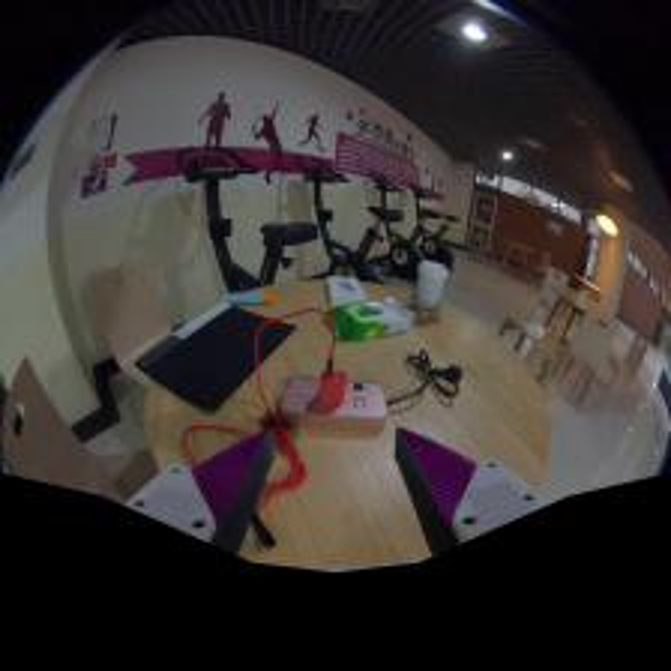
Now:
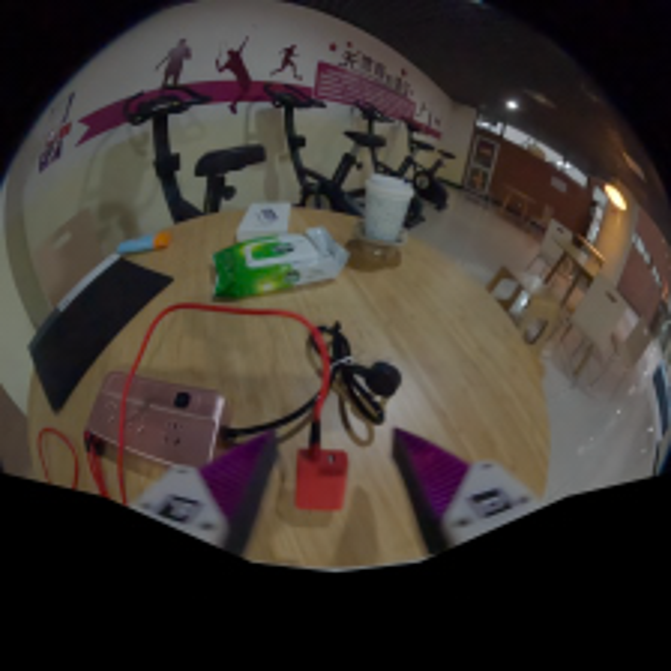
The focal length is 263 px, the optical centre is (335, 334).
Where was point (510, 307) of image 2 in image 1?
[518, 350]
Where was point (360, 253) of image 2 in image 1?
[418, 314]
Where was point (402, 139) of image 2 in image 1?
[411, 207]
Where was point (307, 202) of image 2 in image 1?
[334, 271]
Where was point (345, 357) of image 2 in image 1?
[431, 367]
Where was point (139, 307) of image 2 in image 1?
[277, 342]
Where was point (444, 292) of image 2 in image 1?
[470, 336]
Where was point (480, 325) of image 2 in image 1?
[494, 353]
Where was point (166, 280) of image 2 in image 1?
[289, 326]
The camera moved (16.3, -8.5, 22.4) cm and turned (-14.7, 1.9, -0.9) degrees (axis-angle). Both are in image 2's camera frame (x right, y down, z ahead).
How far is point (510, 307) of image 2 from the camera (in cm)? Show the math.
In image 1: (518, 350)
Lens distortion: too large to triangulate
Depth by eye ≈ 175.2 cm
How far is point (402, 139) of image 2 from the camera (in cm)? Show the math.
In image 1: (411, 207)
Lens distortion: too large to triangulate
Depth by eye ≈ 339.3 cm
